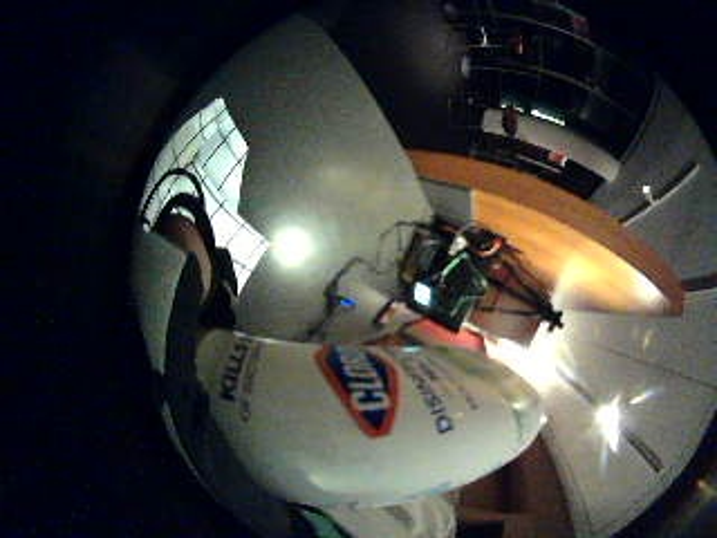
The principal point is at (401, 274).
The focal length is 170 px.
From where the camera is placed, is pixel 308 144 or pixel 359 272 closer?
pixel 308 144

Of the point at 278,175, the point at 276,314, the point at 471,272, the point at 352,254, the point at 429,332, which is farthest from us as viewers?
the point at 429,332

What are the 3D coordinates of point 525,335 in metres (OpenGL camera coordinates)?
(0.800, -0.389, -0.894)

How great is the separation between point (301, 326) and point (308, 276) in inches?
5.55

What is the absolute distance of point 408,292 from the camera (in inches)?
33.56

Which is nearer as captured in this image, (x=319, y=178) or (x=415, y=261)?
(x=319, y=178)

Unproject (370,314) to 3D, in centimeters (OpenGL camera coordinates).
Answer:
(-12.3, -16.2, -67.1)

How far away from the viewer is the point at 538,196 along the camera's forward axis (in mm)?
422

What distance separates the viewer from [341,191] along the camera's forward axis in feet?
1.101

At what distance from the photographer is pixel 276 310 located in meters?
0.313

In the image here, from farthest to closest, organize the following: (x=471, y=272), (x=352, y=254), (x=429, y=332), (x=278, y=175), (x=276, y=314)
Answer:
(x=429, y=332) → (x=471, y=272) → (x=352, y=254) → (x=276, y=314) → (x=278, y=175)

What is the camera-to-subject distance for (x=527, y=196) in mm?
441

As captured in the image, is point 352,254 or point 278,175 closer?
point 278,175

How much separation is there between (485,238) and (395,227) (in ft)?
1.453

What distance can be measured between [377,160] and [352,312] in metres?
0.469

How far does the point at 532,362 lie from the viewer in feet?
3.925

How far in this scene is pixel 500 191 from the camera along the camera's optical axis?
485 millimetres

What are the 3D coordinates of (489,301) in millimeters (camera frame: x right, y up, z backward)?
(501, -151, -889)

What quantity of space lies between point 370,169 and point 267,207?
0.835 ft

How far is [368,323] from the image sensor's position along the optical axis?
27.09 inches

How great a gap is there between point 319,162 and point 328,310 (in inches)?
14.67

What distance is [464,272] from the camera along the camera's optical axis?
72.6 cm

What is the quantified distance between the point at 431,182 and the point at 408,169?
134 millimetres
